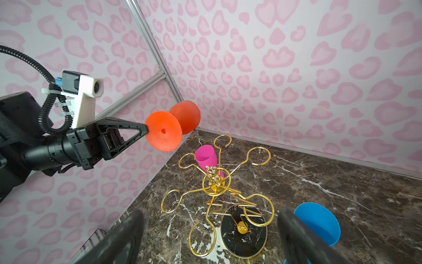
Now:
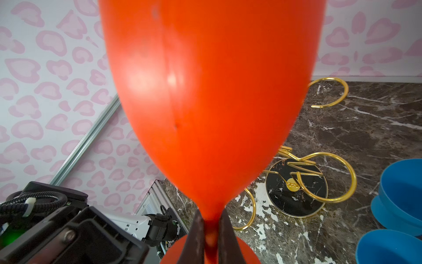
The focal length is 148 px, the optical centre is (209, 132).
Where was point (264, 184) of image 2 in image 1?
[219, 228]
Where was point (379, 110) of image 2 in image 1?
[295, 170]
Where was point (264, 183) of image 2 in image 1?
[219, 227]
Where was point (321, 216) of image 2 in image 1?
[263, 255]
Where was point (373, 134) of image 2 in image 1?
[293, 186]
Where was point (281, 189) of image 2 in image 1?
[233, 232]
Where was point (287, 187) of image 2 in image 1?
[238, 230]
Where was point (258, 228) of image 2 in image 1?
out of view
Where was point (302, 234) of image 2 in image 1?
out of view
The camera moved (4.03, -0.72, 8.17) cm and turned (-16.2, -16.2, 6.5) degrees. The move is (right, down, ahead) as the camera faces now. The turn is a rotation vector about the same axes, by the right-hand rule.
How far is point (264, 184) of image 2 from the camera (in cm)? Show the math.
In image 1: (219, 228)
Lens distortion: small, but non-square pixels can throw off triangulation
Depth ~ 48.7 cm
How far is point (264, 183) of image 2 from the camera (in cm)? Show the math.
In image 1: (219, 227)
Lens distortion: small, but non-square pixels can throw off triangulation
Depth ~ 48.9 cm
